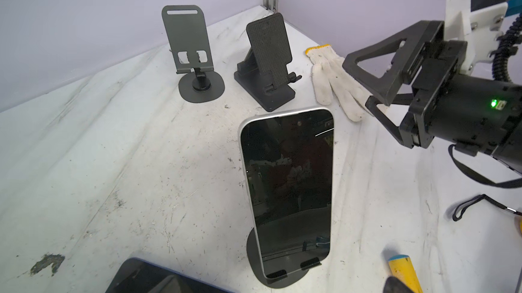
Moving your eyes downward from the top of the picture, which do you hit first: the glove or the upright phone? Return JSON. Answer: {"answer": "the glove"}
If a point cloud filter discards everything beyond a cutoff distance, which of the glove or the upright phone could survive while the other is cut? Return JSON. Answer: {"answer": "the upright phone"}
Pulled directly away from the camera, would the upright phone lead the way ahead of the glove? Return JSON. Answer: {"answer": "no"}
